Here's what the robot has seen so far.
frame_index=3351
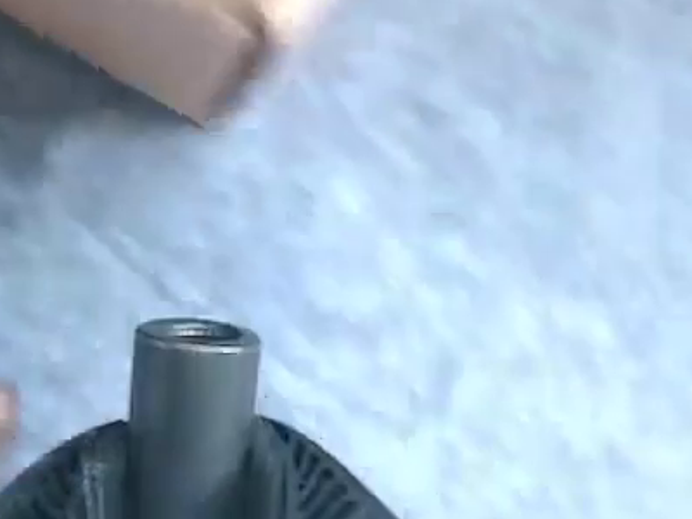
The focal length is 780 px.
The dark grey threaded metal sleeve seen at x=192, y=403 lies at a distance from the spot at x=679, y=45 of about 15 centimetres.
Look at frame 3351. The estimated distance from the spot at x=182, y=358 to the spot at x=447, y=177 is 9 centimetres.
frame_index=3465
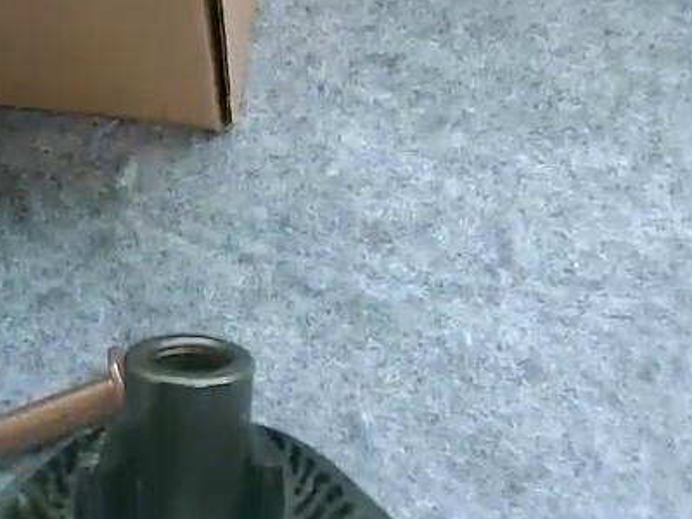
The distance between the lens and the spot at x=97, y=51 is 17 centimetres.
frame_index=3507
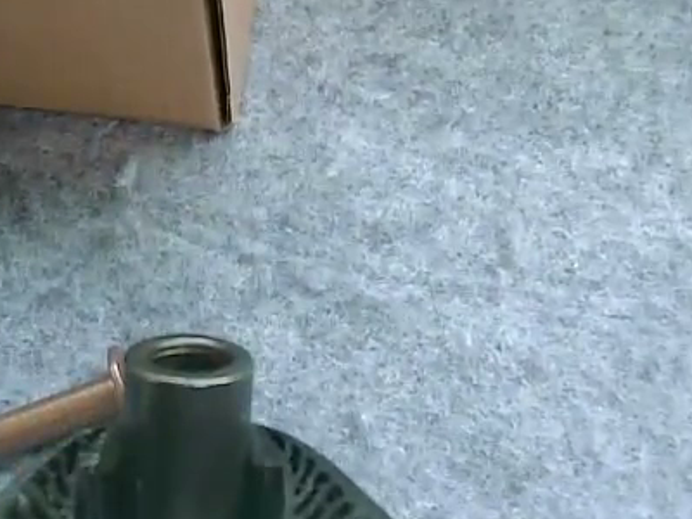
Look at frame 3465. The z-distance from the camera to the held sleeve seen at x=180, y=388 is 11 centimetres.
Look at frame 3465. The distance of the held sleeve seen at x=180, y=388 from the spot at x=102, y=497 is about 2 centimetres.
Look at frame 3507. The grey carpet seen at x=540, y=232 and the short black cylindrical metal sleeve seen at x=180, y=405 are 13 centimetres apart.
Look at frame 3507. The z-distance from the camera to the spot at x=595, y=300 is 20 centimetres.
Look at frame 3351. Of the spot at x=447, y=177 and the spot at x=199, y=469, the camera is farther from the spot at x=447, y=177.
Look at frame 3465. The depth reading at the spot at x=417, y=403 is 19 centimetres.
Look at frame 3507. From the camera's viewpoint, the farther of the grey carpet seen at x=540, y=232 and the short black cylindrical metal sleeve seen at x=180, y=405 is the grey carpet.
